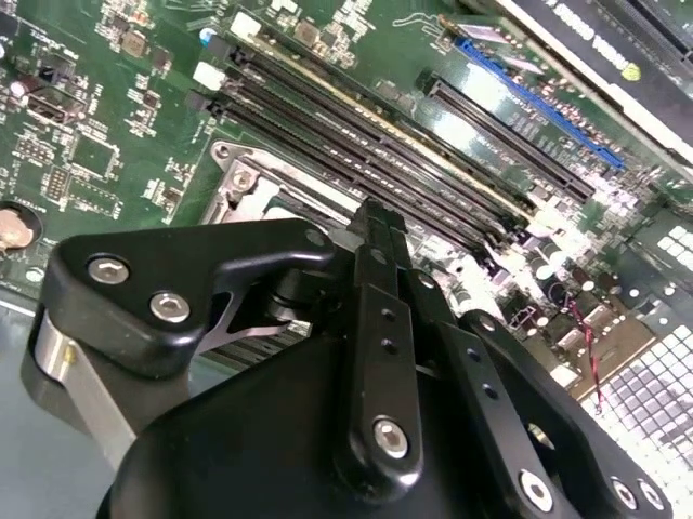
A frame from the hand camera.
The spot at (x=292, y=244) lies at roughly four inches from the camera.
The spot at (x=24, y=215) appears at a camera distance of seven inches.
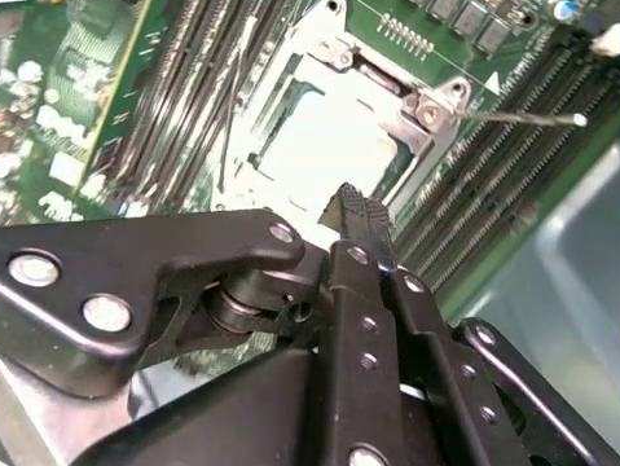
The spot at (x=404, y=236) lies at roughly nine inches from the camera.
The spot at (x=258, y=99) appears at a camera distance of eight inches.
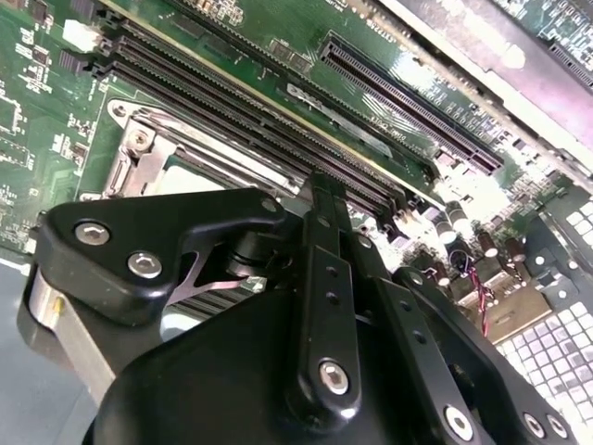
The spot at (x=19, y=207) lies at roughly seven inches from the camera.
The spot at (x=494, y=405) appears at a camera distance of three inches.
